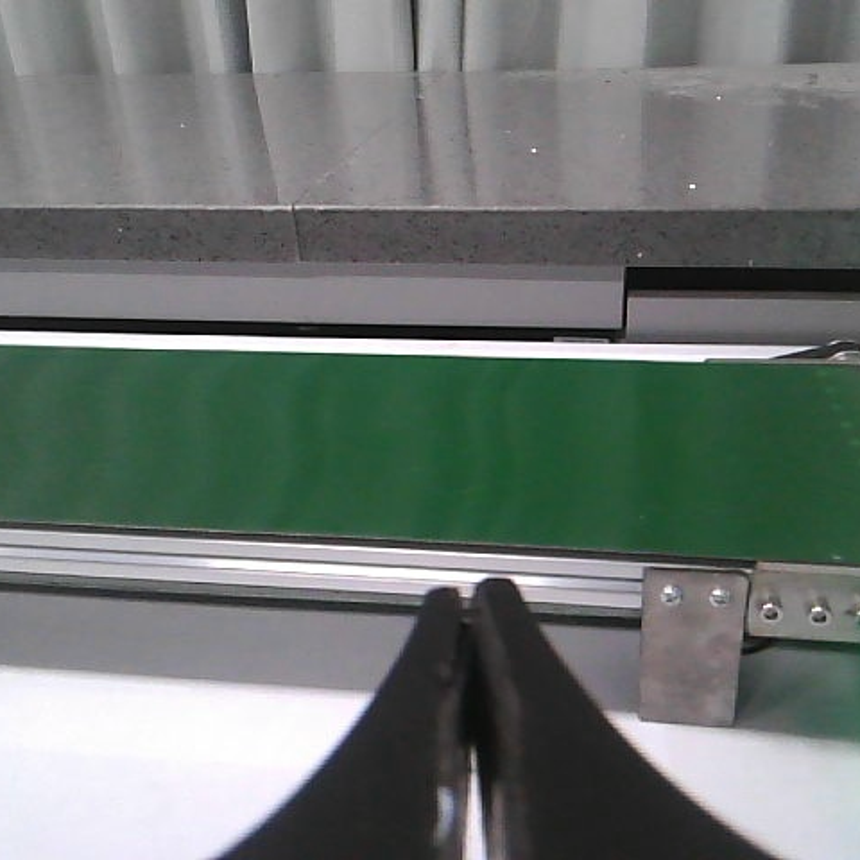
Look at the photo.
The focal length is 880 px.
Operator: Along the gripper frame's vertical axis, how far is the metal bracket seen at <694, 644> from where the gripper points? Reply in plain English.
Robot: The gripper should go 4.3 inches down.
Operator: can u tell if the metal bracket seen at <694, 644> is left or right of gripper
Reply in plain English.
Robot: Right, I think.
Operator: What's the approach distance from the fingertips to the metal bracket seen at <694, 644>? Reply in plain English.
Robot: About 6.1 inches along the axis.
